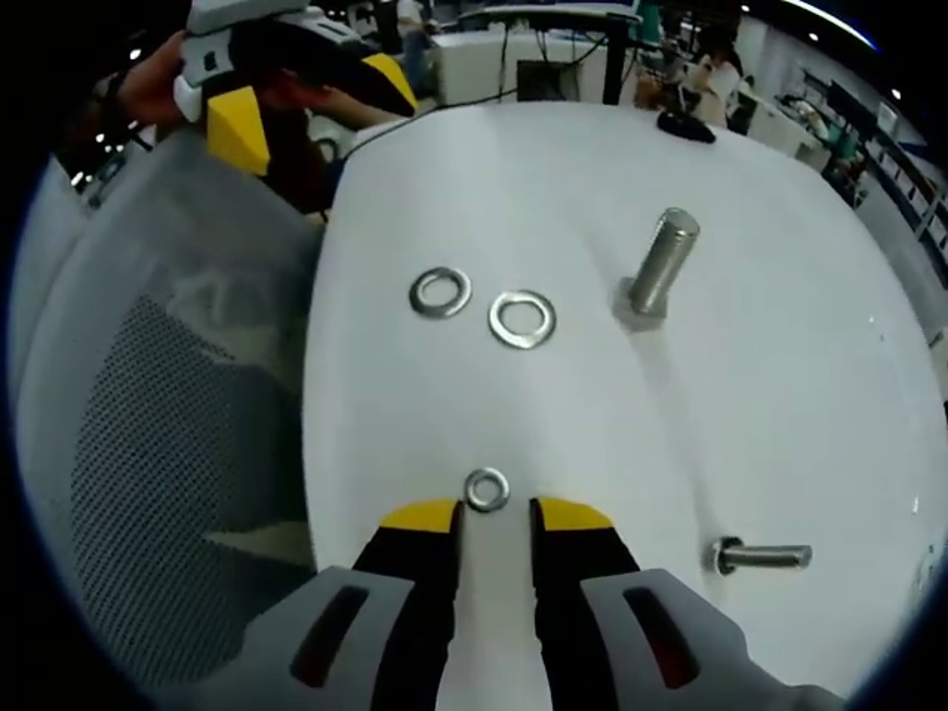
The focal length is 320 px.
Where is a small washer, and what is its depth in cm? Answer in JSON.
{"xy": [486, 491], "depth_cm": 12.6}
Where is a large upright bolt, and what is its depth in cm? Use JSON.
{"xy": [659, 267], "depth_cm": 12.4}
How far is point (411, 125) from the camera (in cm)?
31.5
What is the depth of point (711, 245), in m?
0.19
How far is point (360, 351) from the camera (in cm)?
16.2
